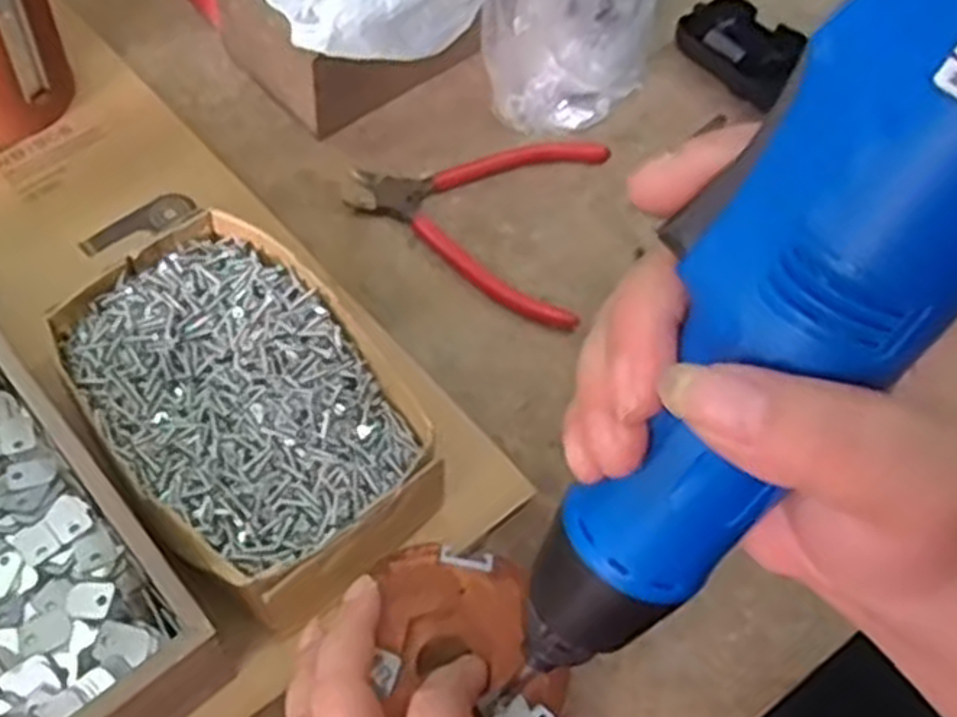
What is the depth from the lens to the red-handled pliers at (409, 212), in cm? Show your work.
Edges: (353, 174), (577, 328)
Real size parallel to the image plane ≈ 15.1 cm
Size in pixels = √((577 − 353)² + (328 − 174)²) = 272 px
Focal length ≈ 980 px
Distance = focal length × real size ÷ size in pixels = 980 × 15.1 ÷ 272 = 54.4 cm
